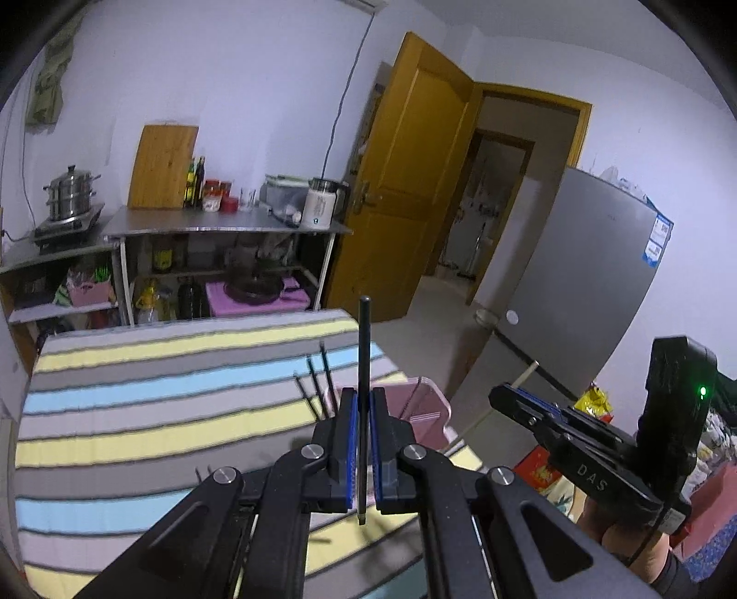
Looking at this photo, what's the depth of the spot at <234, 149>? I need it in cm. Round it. Maybe 118 cm.
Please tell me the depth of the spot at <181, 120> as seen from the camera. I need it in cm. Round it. The camera is 91 cm from the spot at <181, 120>.
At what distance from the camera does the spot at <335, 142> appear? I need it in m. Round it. About 1.49 m from the camera.
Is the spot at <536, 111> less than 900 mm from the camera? No.
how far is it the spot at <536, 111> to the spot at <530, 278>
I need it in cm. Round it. It's about 246 cm.
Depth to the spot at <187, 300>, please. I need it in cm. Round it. Maybe 136 cm.
